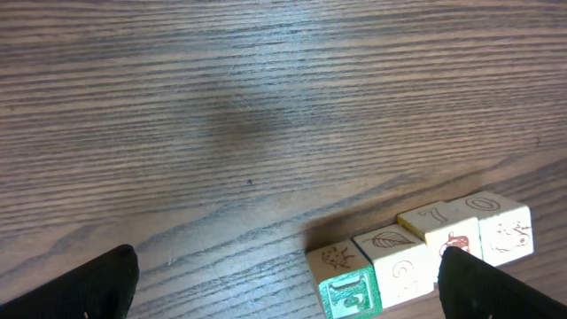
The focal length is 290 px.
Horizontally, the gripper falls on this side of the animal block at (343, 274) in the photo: left
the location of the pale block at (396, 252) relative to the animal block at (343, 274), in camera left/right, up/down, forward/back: 2.8 cm to the right, 1.0 cm up and 0.4 cm forward
